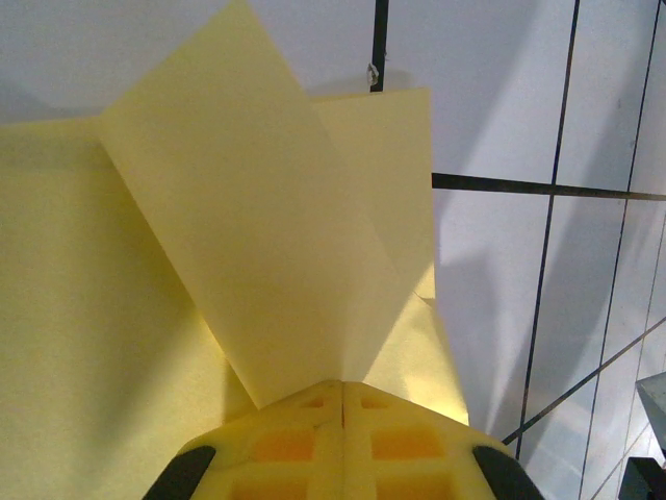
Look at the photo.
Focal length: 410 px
1. The point at x=592, y=279 — depth? In cm, please.
20.3 cm or so.
2. How far back from the point at x=291, y=318 is the point at x=656, y=151 along the optical axis? In cm, please.
Just about 16.5 cm.
3. So how far away from us is the paper at x=260, y=229 in this picture? In cm, please.
That's 7.2 cm.
4. Which is farther from the spot the photo was taken from, the point at x=568, y=426 or the point at x=194, y=304?
The farther one is the point at x=568, y=426.
5. Which of the two, the point at x=589, y=266 or the point at x=325, y=148, is further from the camera?
I think the point at x=589, y=266.
6. How far off is the point at x=656, y=151 from the paper at x=260, y=229? In cm, please.
Estimated: 27.6 cm.
